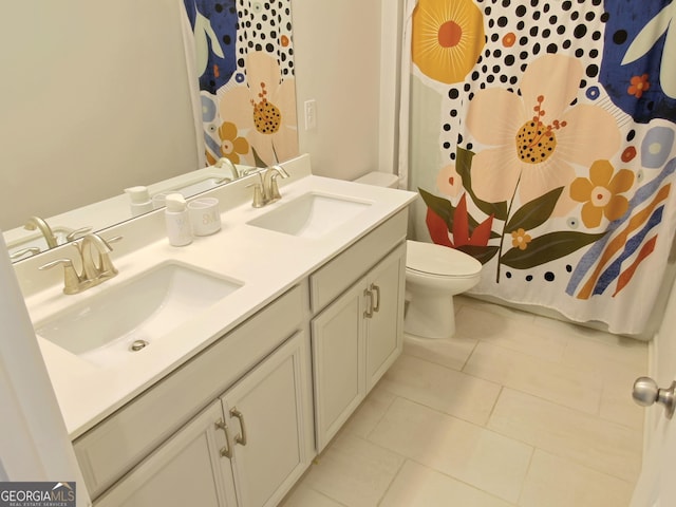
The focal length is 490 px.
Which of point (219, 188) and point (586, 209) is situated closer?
point (219, 188)

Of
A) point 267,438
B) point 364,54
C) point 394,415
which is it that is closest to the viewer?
point 267,438

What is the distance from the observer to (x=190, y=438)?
1.12m

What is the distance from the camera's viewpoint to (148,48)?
4.68 ft

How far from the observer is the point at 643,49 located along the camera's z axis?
2.02 m

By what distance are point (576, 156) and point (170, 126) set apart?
181cm

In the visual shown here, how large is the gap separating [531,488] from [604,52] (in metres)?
1.79

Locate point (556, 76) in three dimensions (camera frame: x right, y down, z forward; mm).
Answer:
(988, -801, 2223)

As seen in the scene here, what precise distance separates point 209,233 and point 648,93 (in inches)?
74.5

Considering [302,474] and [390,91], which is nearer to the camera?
[302,474]

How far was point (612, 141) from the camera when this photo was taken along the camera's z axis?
2.20m

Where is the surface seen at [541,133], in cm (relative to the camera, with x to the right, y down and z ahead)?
(97, -57, 234)

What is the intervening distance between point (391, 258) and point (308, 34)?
1.03 meters

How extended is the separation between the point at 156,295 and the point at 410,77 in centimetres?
181

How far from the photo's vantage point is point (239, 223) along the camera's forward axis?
67.2 inches

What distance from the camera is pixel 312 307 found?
1.49 m

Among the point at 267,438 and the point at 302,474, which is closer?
the point at 267,438

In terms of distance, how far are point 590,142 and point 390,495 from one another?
5.76 feet

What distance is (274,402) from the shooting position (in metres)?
1.39

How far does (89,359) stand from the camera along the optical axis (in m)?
1.20

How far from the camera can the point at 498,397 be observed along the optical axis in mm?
2143

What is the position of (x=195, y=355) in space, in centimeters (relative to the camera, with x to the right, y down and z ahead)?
(-31, 22, 108)

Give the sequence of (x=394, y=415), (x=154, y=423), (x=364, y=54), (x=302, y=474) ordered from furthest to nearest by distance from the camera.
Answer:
(x=364, y=54), (x=394, y=415), (x=302, y=474), (x=154, y=423)
